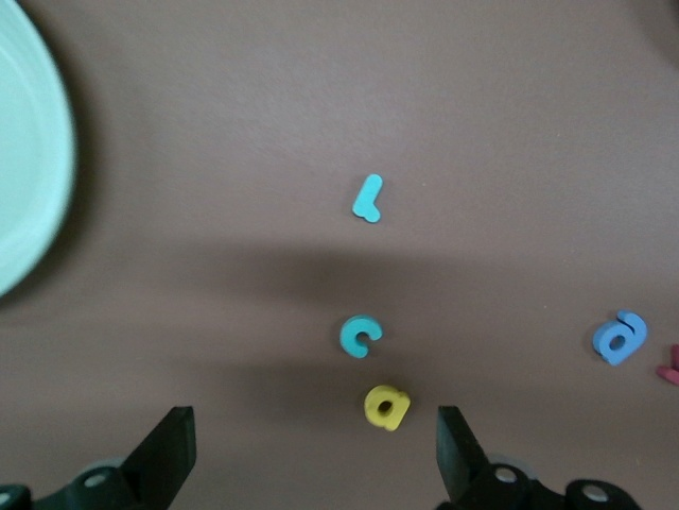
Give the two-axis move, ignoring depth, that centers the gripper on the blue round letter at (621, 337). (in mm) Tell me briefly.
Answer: Move the gripper 189 millimetres to the right and 4 millimetres up.
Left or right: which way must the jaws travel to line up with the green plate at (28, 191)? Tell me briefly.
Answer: I'm going with left.
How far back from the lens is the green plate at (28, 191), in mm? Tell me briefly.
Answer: Approximately 220 millimetres.
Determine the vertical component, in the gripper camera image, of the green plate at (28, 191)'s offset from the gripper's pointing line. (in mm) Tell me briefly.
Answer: Nudge it 94 millimetres up.
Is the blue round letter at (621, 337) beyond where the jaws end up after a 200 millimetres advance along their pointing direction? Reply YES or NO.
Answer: NO
